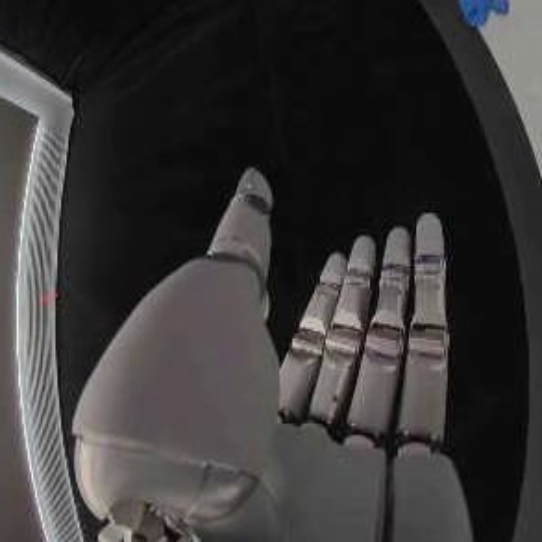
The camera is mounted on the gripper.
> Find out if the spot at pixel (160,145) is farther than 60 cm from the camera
Yes
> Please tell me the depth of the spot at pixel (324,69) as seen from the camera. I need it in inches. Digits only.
30.4
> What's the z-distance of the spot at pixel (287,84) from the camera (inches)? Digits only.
31.9
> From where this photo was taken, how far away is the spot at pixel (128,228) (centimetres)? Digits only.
94.3
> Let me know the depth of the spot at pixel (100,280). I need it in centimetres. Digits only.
94.1
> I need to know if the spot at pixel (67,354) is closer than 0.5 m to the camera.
No
